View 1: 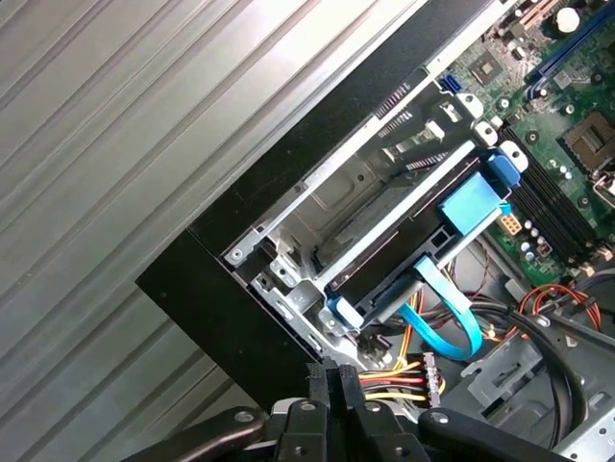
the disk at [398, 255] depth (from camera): 20 cm
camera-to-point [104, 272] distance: 35 cm
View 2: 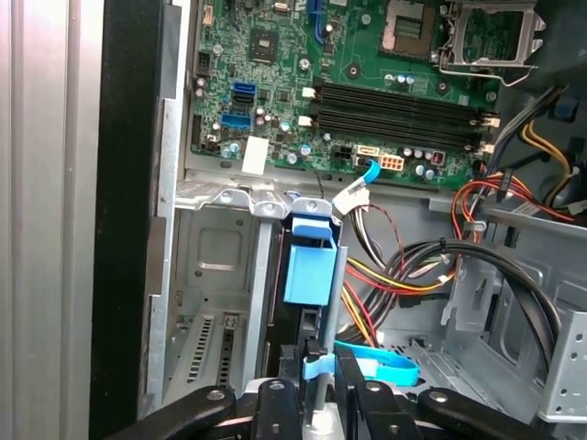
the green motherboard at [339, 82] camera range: 29 cm
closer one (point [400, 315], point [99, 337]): point [99, 337]
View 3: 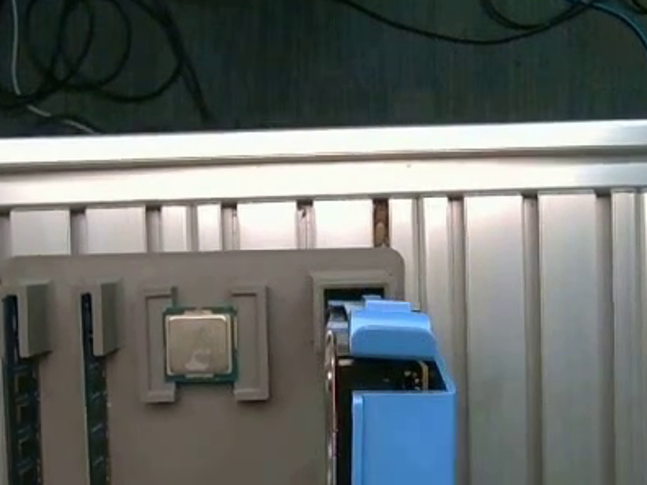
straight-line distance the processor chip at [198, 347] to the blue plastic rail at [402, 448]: 22 cm
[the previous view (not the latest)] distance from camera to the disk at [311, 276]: 16 cm
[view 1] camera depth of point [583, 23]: 32 cm
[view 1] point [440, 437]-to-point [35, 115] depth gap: 24 cm
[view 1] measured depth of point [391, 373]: 18 cm
